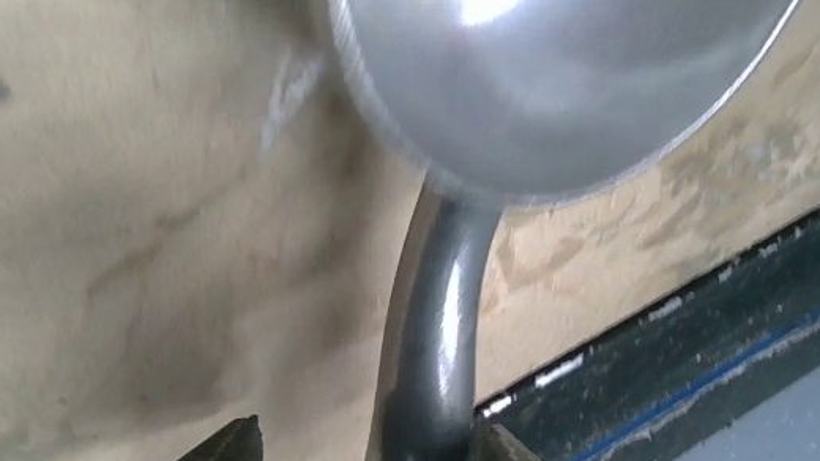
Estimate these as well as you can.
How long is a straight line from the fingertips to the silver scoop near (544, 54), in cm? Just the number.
8.5
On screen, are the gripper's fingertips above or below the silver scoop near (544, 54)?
below
